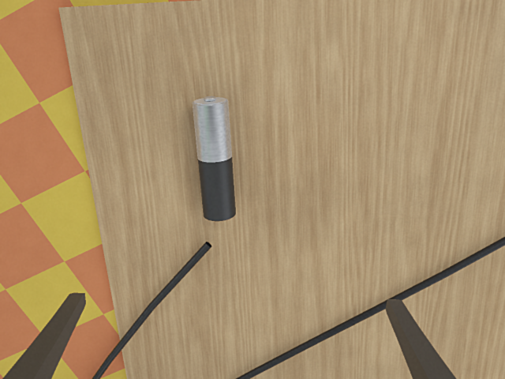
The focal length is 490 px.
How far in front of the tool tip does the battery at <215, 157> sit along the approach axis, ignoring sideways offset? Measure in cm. 7.3 cm
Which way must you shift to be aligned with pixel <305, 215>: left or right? Right
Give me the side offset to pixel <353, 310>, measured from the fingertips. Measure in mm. Right 56 mm
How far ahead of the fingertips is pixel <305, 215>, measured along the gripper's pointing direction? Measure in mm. 87 mm
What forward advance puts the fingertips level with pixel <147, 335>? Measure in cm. 8.6 cm
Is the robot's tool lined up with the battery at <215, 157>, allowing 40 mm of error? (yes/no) Yes
